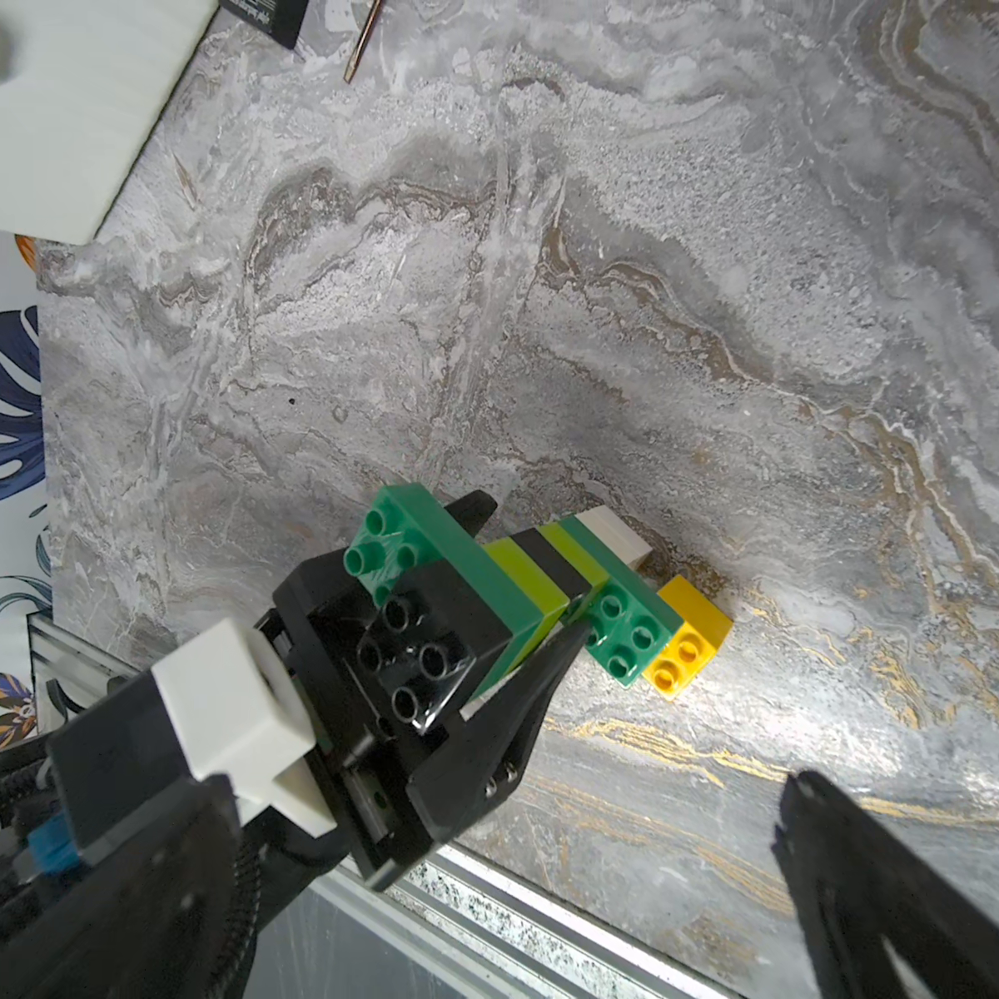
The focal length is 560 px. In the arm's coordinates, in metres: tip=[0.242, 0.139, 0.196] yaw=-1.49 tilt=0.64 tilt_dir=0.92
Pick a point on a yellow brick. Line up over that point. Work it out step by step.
Yellow brick: pixel (705, 626)
Going straight down, the gripper lands at: (718, 586)
Error right in the picture ≈ 0.000 m
Error up in the picture ≈ -0.011 m
Picture right, in the arm's axes = (cos(yaw), sin(yaw)) = (cos(-1.49), sin(-1.49)) = (0.081, -0.997)
Picture up, in the arm's axes = (-sin(yaw), cos(yaw)) = (0.997, 0.081)
Move = error right · picture right + error up · picture up = 0.000 · (0.081, -0.997) + (-0.011) · (0.997, 0.081) = (-0.011, -0.001) m
Goal = tip + move = (0.242, 0.139) + (-0.011, -0.001) = (0.231, 0.138) m
Length of the move = √((-0.011)² + (-0.001)²) = 0.011 m
Lined up to begin with (within 0.02 m)? 0.011 < 0.02, so yes
